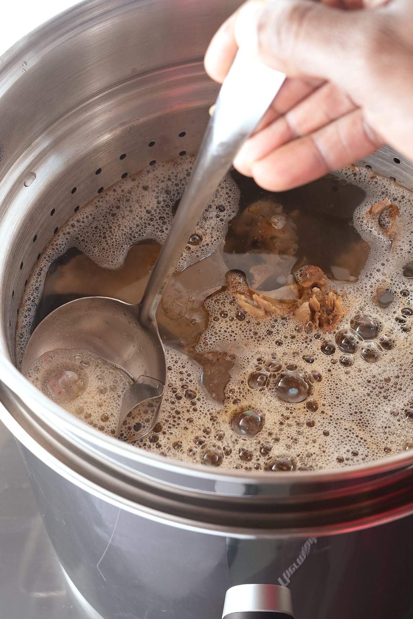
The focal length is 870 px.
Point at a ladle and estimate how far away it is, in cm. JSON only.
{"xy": [139, 320], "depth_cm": 55.2}
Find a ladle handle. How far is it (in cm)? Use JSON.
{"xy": [214, 162], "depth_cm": 47.0}
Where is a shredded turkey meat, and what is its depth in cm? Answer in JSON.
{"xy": [318, 301], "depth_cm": 57.4}
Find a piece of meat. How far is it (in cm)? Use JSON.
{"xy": [262, 230], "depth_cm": 61.8}
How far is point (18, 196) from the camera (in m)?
0.536
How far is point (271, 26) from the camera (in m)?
0.417
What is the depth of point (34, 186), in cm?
54.8
